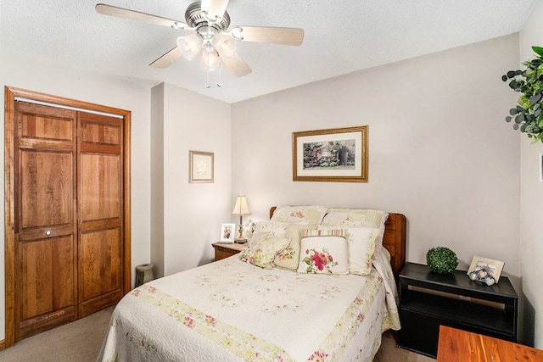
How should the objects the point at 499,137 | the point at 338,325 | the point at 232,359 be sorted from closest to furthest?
the point at 232,359 < the point at 338,325 < the point at 499,137

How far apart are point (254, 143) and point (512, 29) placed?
9.09ft

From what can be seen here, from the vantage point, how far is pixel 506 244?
2.19 m

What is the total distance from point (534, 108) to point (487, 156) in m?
1.19

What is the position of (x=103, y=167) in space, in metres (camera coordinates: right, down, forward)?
(-1.86, -0.15, 3.01)

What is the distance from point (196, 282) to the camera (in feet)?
6.53

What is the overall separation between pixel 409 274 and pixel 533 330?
0.80 metres

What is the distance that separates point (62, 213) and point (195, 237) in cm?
145

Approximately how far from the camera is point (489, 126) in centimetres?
225

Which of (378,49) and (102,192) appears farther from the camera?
(102,192)

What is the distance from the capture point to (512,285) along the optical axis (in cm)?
207

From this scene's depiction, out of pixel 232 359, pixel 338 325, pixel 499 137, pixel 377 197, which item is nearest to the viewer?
pixel 232 359

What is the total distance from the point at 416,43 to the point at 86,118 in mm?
3276

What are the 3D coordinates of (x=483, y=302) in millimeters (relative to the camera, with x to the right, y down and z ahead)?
(1761, 1009, 2256)

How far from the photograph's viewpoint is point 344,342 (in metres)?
1.50

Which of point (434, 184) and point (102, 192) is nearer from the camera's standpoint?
point (434, 184)

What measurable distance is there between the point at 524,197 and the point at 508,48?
1188 millimetres

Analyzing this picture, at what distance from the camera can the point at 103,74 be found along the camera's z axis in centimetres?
295

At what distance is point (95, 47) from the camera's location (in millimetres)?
2352

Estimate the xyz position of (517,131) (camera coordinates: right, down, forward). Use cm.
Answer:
(194, -39, 214)

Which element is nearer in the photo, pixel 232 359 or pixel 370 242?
pixel 232 359

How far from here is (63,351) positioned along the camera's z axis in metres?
2.29

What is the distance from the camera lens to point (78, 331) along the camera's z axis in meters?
2.60
